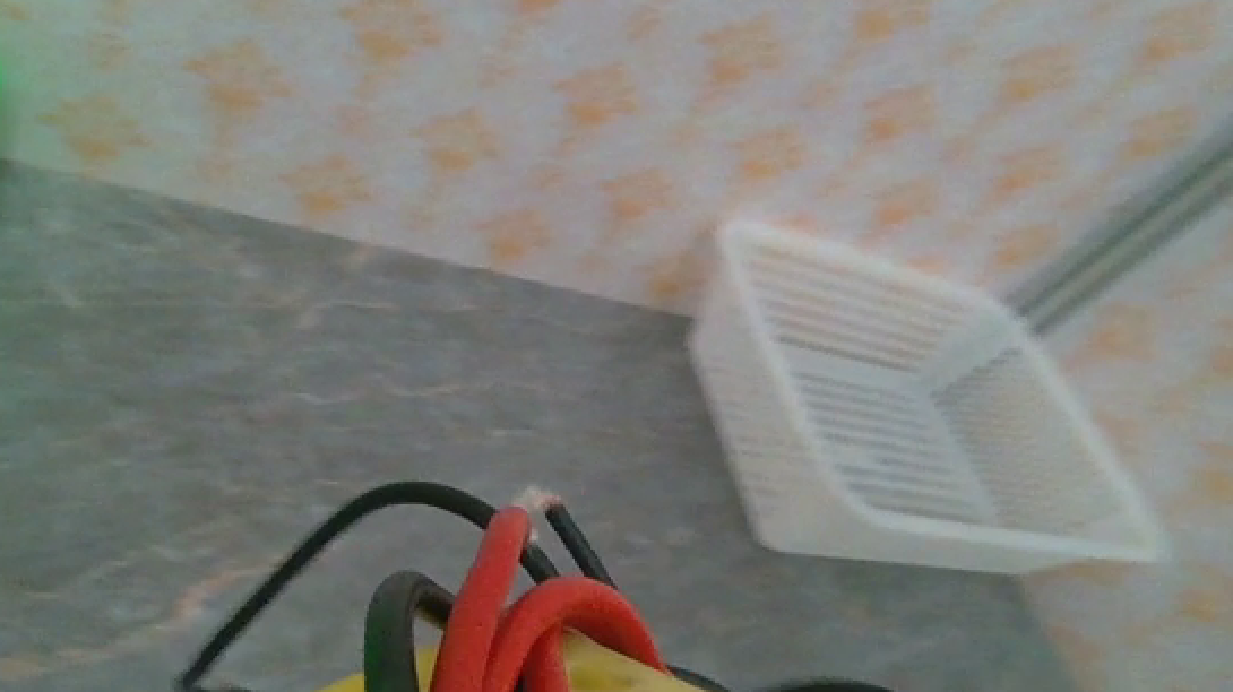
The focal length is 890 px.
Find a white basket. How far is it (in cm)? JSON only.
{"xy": [899, 424], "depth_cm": 78.0}
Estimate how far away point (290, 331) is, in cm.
54.9
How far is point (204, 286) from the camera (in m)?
0.54
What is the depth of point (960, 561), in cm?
64.9
